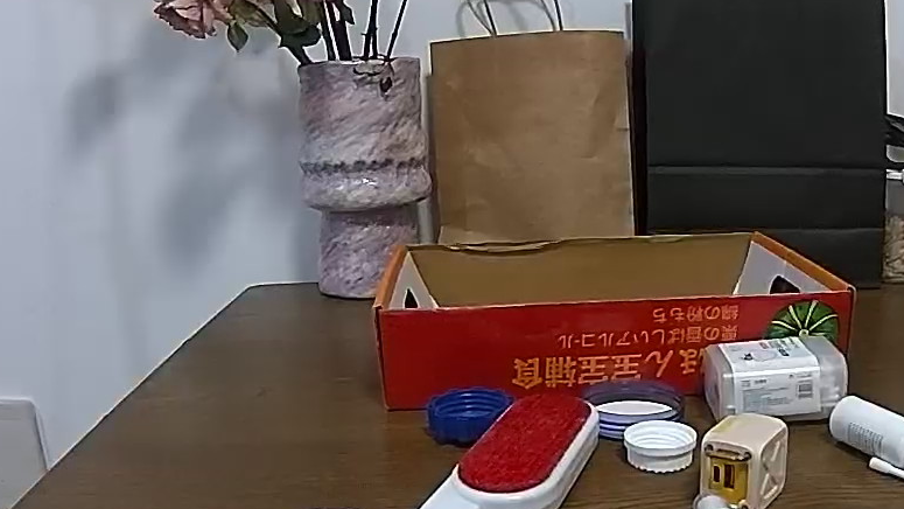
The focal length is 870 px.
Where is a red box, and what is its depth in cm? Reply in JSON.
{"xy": [615, 342], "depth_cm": 57.3}
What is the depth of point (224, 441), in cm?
52.8
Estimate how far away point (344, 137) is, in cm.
81.4
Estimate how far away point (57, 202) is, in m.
0.948
